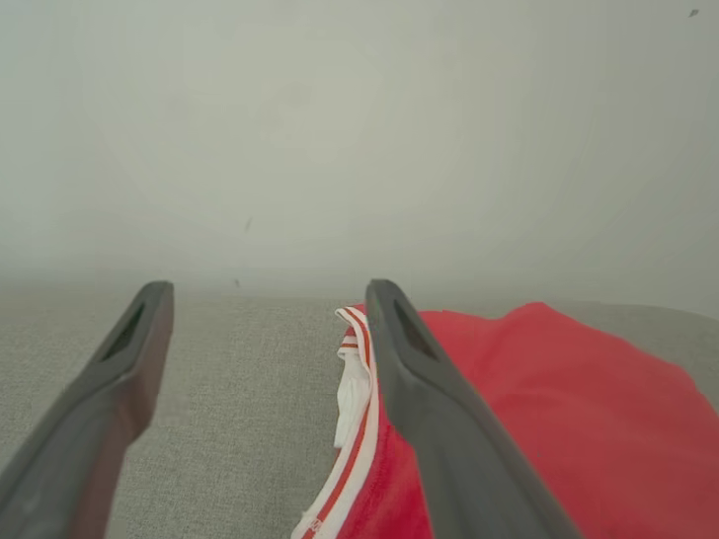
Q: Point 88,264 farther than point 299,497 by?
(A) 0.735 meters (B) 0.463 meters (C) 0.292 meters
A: C
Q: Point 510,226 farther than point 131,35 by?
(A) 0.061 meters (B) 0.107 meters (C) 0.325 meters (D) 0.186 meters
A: B
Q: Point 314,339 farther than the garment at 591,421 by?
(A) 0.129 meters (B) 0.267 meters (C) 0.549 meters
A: A
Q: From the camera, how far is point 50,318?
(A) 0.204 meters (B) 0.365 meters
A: B
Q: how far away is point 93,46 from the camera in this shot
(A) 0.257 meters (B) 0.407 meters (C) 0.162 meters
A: B
